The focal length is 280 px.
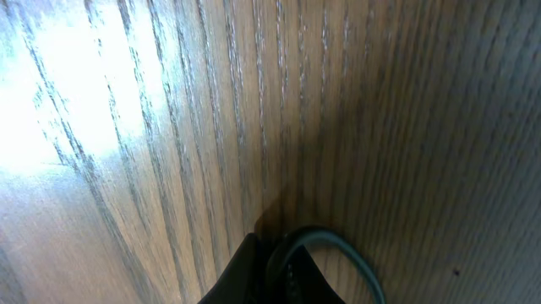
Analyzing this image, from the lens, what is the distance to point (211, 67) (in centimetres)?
7.2

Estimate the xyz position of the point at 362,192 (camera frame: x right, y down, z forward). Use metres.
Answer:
(0.030, 0.014, 0.093)

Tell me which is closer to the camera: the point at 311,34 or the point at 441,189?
the point at 311,34

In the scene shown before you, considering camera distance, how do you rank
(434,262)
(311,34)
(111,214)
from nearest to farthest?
(311,34)
(111,214)
(434,262)

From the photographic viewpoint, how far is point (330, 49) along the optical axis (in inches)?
2.83

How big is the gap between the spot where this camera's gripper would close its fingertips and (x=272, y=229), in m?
0.007

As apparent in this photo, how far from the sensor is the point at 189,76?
7.3cm

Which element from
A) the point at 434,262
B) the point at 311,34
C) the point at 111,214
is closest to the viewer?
the point at 311,34

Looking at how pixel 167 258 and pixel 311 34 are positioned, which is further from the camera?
pixel 167 258

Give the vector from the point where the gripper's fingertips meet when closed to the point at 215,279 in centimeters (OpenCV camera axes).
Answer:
(-2.1, 1.6, 1.2)

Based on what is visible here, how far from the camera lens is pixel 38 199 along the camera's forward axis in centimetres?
8.5

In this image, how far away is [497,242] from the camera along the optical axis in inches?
4.32

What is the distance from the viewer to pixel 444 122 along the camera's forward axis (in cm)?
8.4

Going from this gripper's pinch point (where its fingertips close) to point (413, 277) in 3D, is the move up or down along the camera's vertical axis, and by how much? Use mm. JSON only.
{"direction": "down", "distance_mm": 19}

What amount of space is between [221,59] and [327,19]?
29 mm

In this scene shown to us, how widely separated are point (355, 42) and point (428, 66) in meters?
0.023

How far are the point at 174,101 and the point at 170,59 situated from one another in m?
0.011

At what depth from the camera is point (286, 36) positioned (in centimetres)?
7.0

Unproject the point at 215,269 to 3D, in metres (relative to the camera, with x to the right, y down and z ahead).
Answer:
(-0.022, 0.045, 0.104)

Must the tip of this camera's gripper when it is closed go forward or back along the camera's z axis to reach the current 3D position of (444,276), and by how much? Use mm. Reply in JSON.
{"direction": "forward", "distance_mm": 22}

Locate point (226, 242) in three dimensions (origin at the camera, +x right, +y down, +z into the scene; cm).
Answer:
(-1.6, 3.3, 9.9)

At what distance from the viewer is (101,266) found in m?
0.100

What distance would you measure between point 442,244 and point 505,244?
0.027 m

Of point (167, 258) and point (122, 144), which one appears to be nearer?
point (122, 144)

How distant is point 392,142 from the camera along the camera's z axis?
8.6 centimetres

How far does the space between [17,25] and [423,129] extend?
11.1 centimetres

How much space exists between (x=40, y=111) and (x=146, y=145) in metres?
0.028
